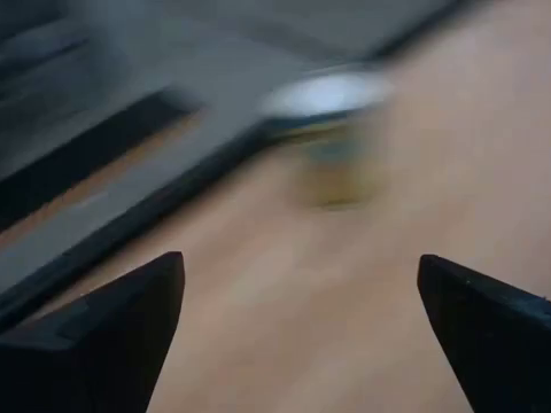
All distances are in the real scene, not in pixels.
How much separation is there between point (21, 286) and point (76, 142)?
1944 millimetres

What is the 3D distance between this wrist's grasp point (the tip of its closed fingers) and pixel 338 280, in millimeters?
168

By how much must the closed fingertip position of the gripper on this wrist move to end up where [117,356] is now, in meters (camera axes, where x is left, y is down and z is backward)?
(0.040, 0.008, 0.041)

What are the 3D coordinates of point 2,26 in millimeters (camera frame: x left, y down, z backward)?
(1456, -959, -1973)

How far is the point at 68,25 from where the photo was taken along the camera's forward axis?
2163mm

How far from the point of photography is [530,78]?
14.69 inches

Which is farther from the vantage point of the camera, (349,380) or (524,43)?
(524,43)

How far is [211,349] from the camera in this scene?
0.834ft

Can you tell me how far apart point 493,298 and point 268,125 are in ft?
1.065

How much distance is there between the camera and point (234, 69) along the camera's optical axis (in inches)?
85.33

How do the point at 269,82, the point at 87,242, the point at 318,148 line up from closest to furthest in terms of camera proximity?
the point at 318,148 → the point at 87,242 → the point at 269,82

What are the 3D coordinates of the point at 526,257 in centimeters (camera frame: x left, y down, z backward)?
(-17.2, 3.5, -25.3)

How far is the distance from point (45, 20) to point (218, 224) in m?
2.396

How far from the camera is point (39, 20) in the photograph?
2059 millimetres

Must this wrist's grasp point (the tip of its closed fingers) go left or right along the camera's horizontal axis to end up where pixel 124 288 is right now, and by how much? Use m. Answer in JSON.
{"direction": "left", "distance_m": 0.043}

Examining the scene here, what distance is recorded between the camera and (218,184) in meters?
0.361

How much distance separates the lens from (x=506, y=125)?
13.28 inches

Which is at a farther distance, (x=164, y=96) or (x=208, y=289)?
(x=164, y=96)

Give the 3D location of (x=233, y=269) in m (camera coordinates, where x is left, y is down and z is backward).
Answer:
(0.033, 0.050, -0.294)

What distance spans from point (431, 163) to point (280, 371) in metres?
0.215

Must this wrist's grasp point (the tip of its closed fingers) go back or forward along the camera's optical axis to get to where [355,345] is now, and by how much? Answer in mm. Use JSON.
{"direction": "forward", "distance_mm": 128}

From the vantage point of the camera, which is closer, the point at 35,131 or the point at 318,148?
the point at 318,148

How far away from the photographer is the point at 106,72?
2.464 metres

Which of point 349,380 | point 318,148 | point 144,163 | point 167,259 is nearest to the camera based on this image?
point 167,259

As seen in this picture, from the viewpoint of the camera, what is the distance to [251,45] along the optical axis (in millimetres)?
2321

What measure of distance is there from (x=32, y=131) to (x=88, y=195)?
33.13 inches

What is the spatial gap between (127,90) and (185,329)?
228.8cm
